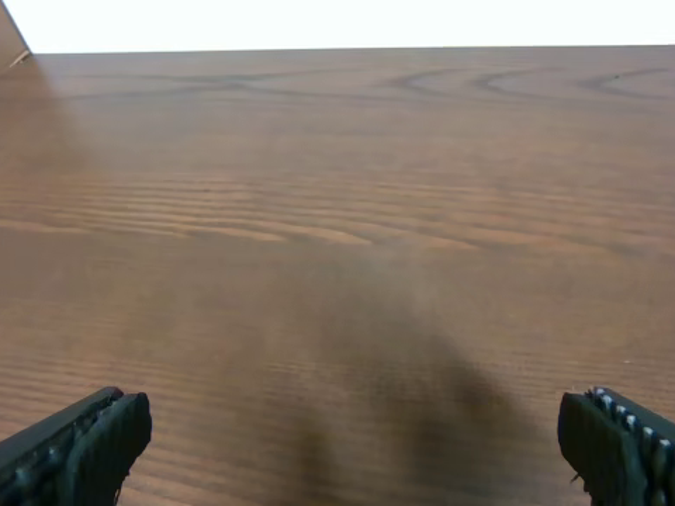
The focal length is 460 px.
### Note to self: check how much farther point (23, 198) is from the camera than point (449, 293).
4.6 in

### Is point (348, 141) in excess of 8.5 in from the lens?
Yes

### Range to point (530, 160)?
14.8 in

### For this image, is the camera closer to point (412, 307) or not, when compared with point (505, 170)?
Yes

### I'd like the distance from the camera to point (121, 190).
15.7 in

### If you measured straight from point (412, 307) to point (449, 293) with a ruler, what would you get?
1.0 in

